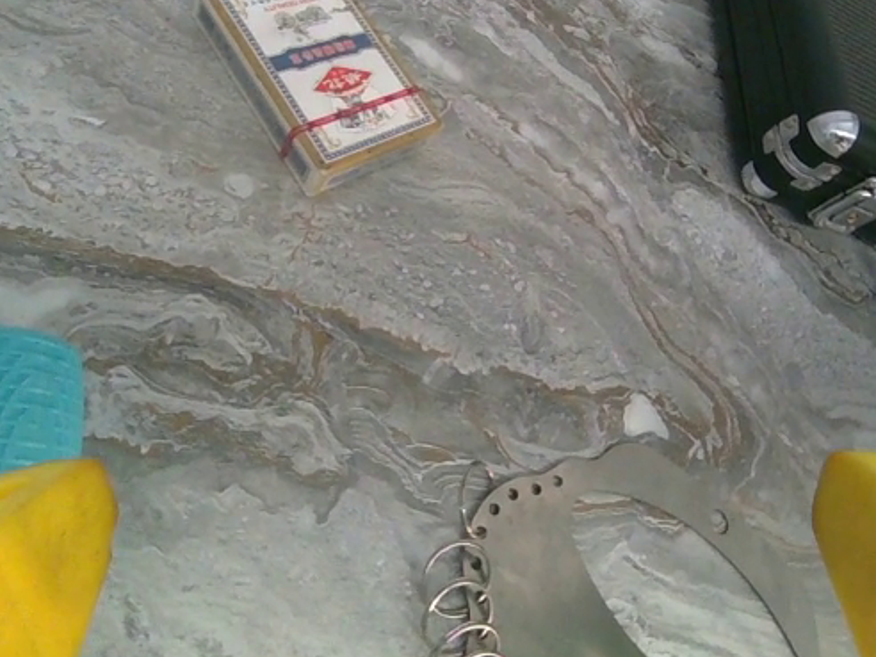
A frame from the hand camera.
Find: distance between gripper tips and the card pack. Tell me briefly.
Estimated at 7.9 inches.

